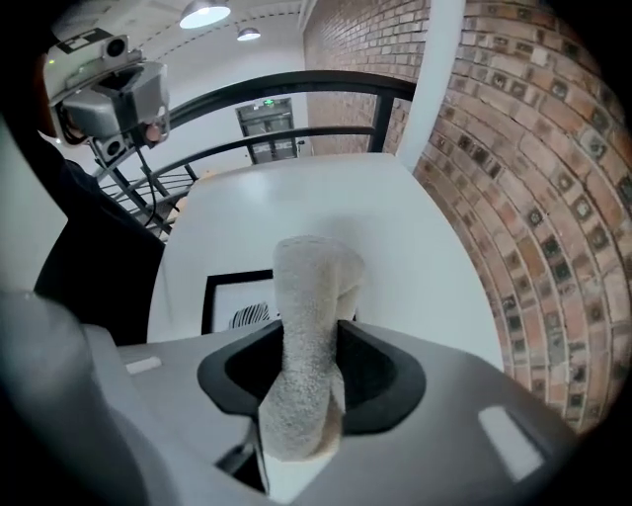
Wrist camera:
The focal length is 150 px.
1. Which of the point at (370,235) or the beige terry cloth located at (311,297) is the shorter distance from the camera?
beige terry cloth located at (311,297)
2. So how far away from us is the point at (246,232) in this picture, in mm? Number only.
238
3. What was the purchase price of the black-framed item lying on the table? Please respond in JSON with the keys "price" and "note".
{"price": null, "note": "The price cannot be determined from the photo."}
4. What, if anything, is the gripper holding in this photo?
A pale, fuzzy cloth
5. Tell me how far into the scene the point at (393,246) sits, measured from the camera. (in mm) Number only.
219
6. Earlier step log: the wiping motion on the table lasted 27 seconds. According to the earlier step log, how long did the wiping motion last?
27 seconds
7. Is the point at (348,166) set back farther from the camera than the point at (260,319)?
yes
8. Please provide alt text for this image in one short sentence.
A gripper holds a pale cloth above a white table beside a brick wall.
